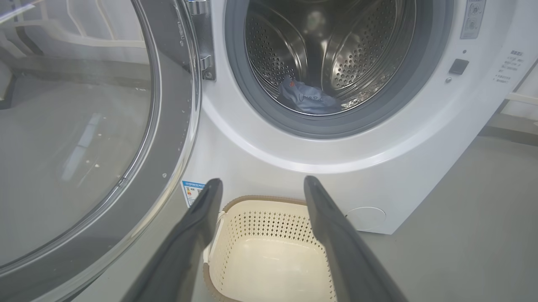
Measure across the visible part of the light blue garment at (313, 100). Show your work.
Physical size ≈ 14.7 cm
Opposite edges: (279, 87), (338, 111)
Apparent size = √((338 − 279)² + (111 − 87)²) = 64 px
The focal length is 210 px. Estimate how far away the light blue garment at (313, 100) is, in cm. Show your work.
Depth = focal length × physical size ÷ apparent size = 210 × 14.7 ÷ 64 = 48.2 cm
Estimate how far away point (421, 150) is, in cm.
38.0
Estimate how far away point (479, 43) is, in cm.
28.0
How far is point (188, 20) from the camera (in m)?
0.25
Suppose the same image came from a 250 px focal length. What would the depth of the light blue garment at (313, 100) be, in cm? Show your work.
Depth = focal length × physical size ÷ apparent size = 250 × 14.7 ÷ 64 = 57.4 cm
